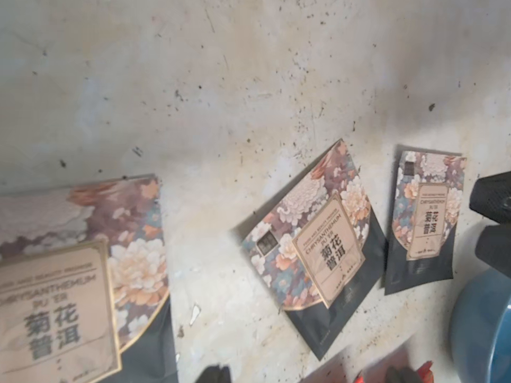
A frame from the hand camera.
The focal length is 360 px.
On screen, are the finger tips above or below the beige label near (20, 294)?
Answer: Below
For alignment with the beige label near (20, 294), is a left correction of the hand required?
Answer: Yes
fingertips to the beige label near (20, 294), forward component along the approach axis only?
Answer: 1.1 in
